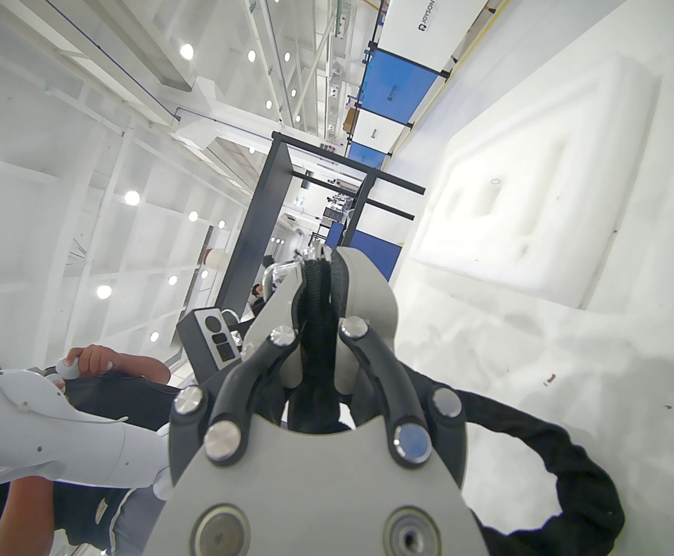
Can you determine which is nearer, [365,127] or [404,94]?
[404,94]

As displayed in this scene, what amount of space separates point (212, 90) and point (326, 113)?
2.67 metres

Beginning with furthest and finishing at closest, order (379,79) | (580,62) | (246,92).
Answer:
(246,92)
(379,79)
(580,62)

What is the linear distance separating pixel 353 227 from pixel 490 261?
606mm

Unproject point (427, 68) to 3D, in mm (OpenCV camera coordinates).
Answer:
(1177, -2347, 2859)

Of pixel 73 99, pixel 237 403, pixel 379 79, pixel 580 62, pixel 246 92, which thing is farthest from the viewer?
pixel 246 92

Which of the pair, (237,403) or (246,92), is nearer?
(237,403)

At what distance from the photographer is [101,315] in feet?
11.69

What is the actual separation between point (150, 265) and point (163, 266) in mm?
293

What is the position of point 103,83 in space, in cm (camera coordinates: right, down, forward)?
(-239.8, -196.4, 251.9)

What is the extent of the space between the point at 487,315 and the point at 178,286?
18.930 feet

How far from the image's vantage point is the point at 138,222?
3.69 m

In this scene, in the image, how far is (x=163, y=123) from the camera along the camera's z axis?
326.2 cm

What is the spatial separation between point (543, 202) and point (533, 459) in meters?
0.21

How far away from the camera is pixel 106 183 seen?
299.7 centimetres

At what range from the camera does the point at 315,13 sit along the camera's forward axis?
180.31 inches

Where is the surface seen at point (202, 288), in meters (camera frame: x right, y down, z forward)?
(-2.831, 0.495, 5.699)

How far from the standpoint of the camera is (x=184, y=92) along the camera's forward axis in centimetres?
337.7

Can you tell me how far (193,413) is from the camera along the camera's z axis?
6.7 cm

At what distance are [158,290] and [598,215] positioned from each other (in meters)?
5.52

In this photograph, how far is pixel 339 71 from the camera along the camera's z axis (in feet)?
16.72

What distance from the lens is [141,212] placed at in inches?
145.00

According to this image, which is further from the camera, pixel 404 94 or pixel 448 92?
pixel 404 94
